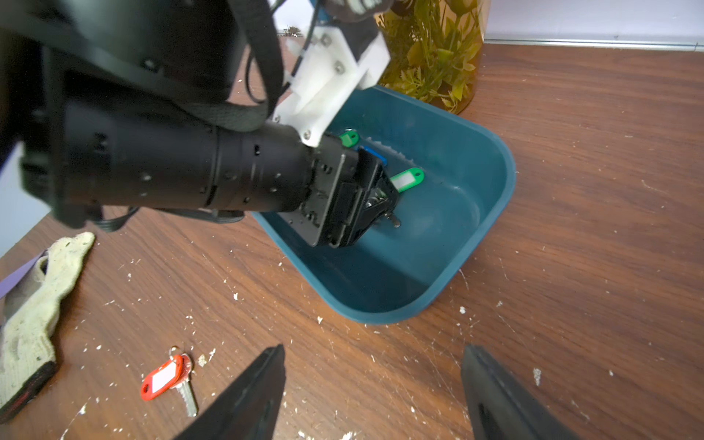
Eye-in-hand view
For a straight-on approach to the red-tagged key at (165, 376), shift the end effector 18.4 cm to the left and 13.7 cm down.
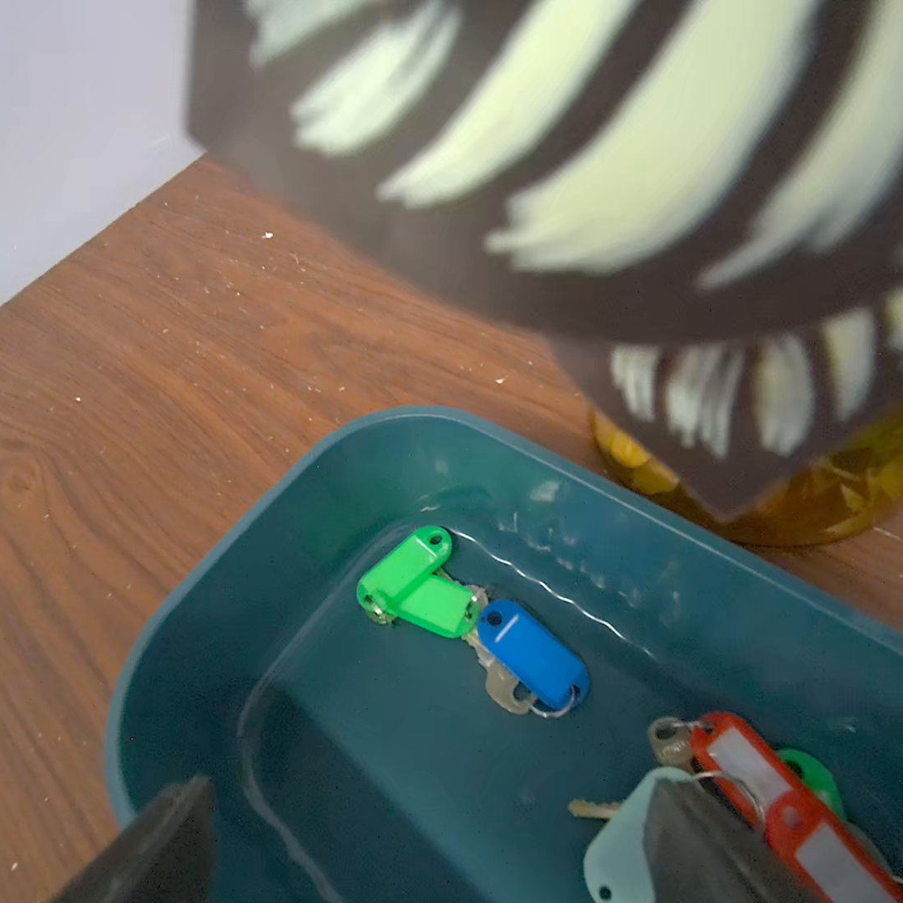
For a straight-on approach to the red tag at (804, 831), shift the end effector 12.4 cm to the right and 7.7 cm down.
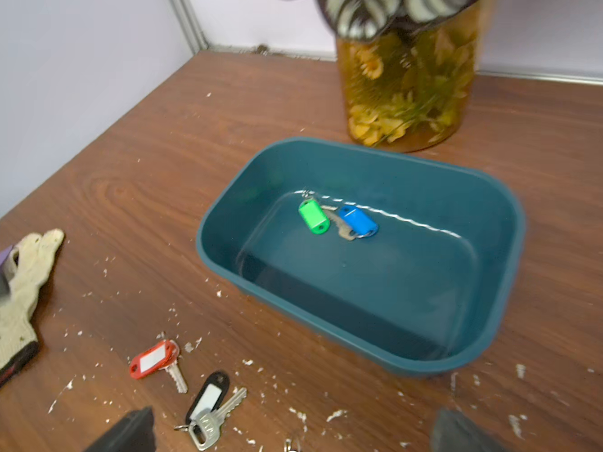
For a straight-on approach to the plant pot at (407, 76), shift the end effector 12.6 cm to the right and 10.2 cm up.
